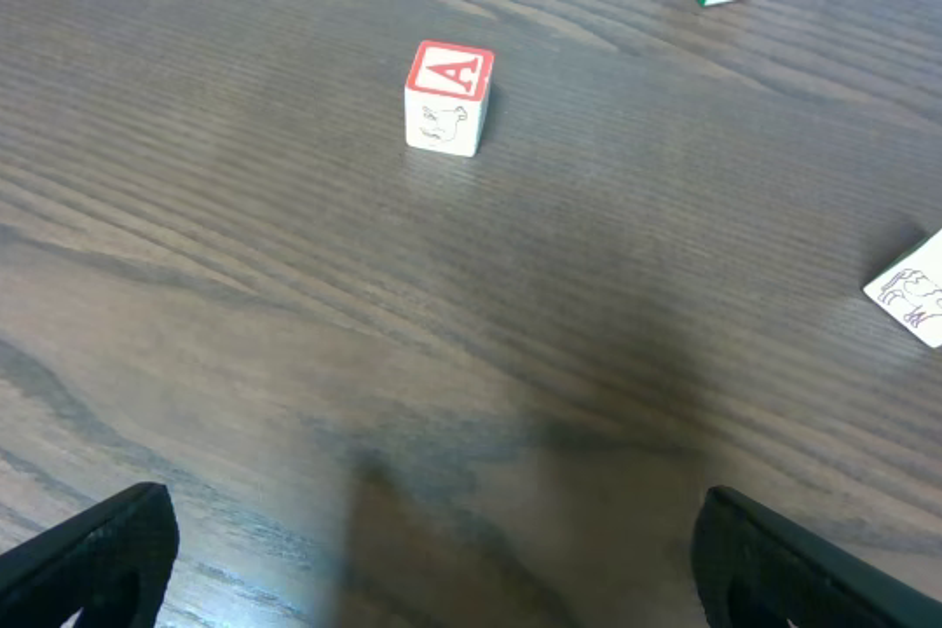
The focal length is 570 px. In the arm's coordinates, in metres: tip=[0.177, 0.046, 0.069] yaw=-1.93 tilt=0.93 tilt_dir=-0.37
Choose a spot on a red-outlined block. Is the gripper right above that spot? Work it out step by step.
Red-outlined block: pixel (450, 70)
Where the gripper would land: (419, 556)
Gap right in the image ≈ 0.009 m
Gap up in the image ≈ 0.173 m
Image right, in the arm's axes = (cos(yaw), sin(yaw)) = (cos(-1.93), sin(-1.93)) = (-0.352, -0.936)
Image up, in the arm's axes = (-sin(yaw), cos(yaw)) = (0.936, -0.352)
Move = gap right × image right + gap up × image up = 0.009 × (-0.352, -0.936) + 0.173 × (0.936, -0.352) = (0.159, -0.069) m
New position = tip + move = (0.177, 0.046) + (0.159, -0.069) = (0.336, -0.023) m
Distance to move = √(0.159² + (-0.069)²) = 0.173 m
Lined up (within 0.02 m)? 0.173 ≥ 0.02, so no
